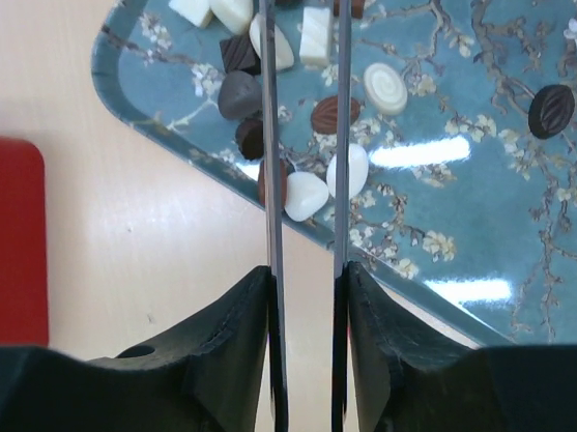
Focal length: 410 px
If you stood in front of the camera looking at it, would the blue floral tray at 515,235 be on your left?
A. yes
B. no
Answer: A.
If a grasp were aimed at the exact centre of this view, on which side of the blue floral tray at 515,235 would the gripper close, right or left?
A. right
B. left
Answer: B.
